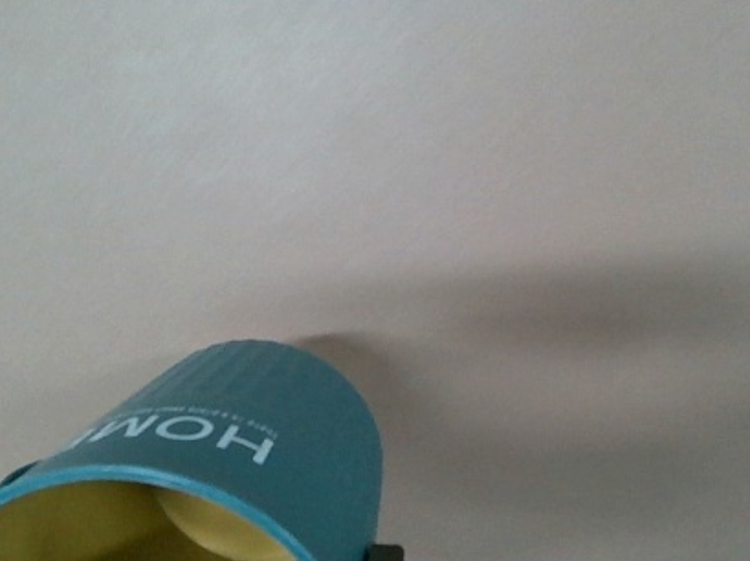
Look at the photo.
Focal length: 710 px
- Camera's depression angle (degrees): 79
